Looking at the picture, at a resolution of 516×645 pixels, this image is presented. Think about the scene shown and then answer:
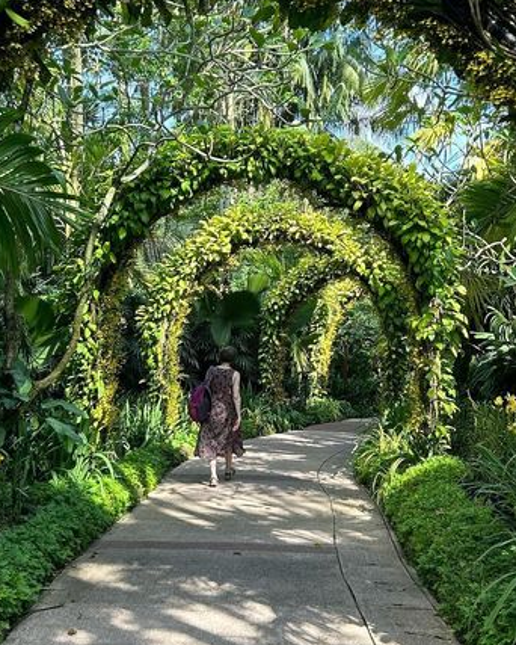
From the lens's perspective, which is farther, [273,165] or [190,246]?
[190,246]

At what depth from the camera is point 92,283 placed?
8382mm

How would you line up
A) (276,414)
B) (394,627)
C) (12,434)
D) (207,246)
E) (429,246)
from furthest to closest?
(276,414)
(207,246)
(429,246)
(12,434)
(394,627)

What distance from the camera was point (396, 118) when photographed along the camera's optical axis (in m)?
7.88

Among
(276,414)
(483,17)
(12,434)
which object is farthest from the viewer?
(276,414)

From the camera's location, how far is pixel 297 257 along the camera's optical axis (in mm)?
19317

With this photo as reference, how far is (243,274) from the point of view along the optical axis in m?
21.0

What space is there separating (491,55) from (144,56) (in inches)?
219

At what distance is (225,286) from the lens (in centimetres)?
1694

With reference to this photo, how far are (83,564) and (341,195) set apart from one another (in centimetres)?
468

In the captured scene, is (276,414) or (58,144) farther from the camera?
(276,414)

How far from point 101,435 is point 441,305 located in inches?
151

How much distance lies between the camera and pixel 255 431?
56.9 ft

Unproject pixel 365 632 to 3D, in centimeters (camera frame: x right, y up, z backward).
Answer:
(59, -170, -475)

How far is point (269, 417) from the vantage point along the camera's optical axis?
18279 mm

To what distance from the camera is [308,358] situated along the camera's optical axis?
2164 cm

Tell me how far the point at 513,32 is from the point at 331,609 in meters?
3.39

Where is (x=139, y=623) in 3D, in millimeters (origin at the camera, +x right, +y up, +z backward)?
(-661, -1671, -4822)

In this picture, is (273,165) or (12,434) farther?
(273,165)

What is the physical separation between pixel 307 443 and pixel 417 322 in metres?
7.51

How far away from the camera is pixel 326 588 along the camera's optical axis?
5645mm

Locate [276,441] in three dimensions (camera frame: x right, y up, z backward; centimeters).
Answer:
(35, -223, -1611)

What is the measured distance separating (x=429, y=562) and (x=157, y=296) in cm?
693
